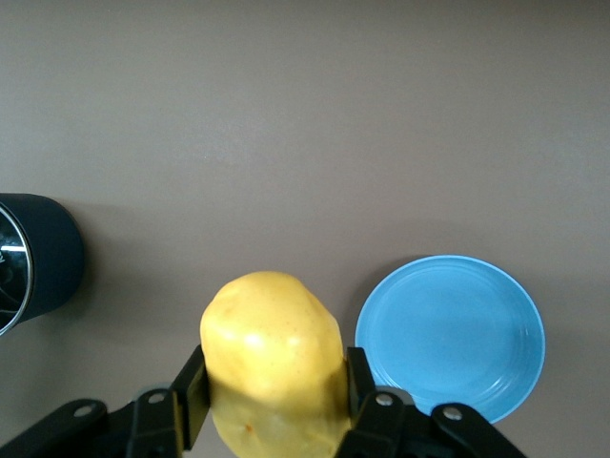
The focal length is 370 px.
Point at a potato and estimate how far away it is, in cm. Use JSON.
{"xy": [272, 345], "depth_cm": 12.3}
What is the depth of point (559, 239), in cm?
39.4
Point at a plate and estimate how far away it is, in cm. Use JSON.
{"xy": [450, 331], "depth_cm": 41.3}
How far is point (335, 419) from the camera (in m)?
0.129
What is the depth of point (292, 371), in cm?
12.2
